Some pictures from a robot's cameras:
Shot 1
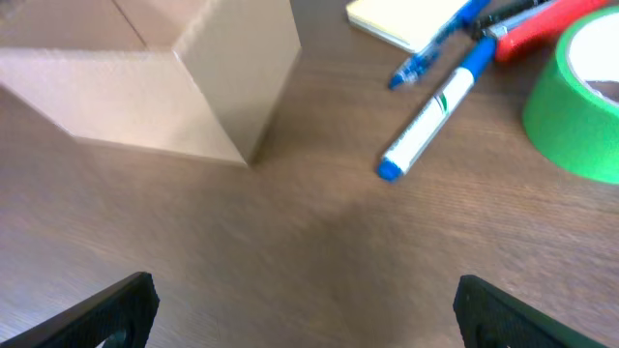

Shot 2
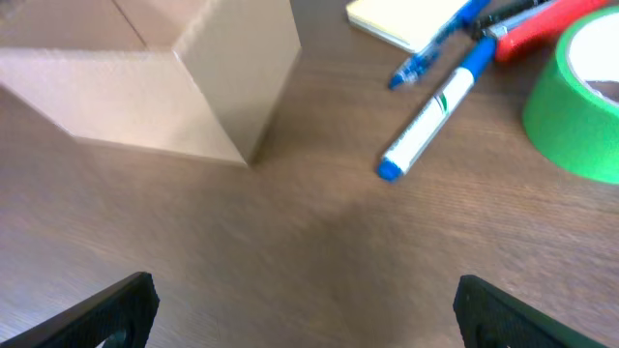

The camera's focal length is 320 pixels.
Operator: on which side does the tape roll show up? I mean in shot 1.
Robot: right
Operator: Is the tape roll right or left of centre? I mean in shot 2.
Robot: right
